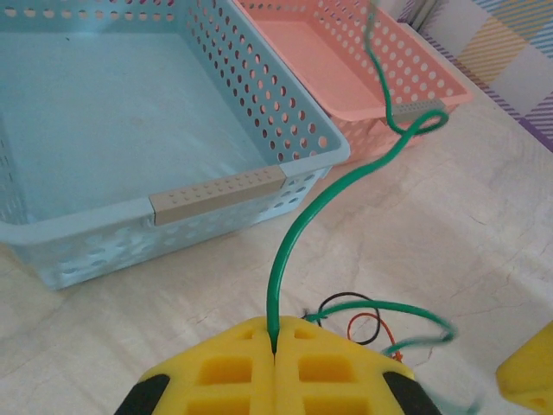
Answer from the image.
### How far away from the viewer does the spot at pixel column 456, row 267 sit?
A: 51.6 inches
B: 6.1 inches
C: 12.5 inches
D: 25.4 inches
C

### Which is farther away in this picture, the spot at pixel column 524, row 224 or the spot at pixel column 534, row 31?
A: the spot at pixel column 534, row 31
B: the spot at pixel column 524, row 224
A

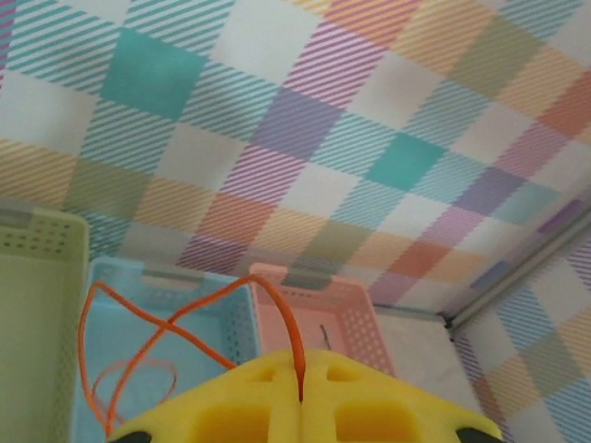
### How far away from the viewer does the spot at pixel column 57, row 86 sit?
A: 178.5 inches
B: 40.3 inches
C: 84.8 inches
D: 19.1 inches
D

### Which is farther away in this picture, the spot at pixel column 260, row 129 or the spot at pixel column 351, row 180?
A: the spot at pixel column 351, row 180
B: the spot at pixel column 260, row 129
A

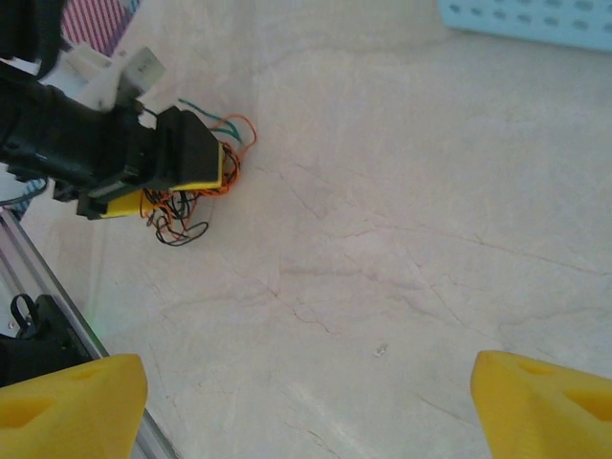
### How far away from the viewer does the spot at pixel column 21, row 394 sit?
A: 1.5 inches
B: 5.2 inches
C: 9.5 inches
D: 2.8 inches
D

### Which is farther away in this picture, the spot at pixel column 468, row 55 or the spot at pixel column 169, row 23?
A: the spot at pixel column 169, row 23
B: the spot at pixel column 468, row 55
A

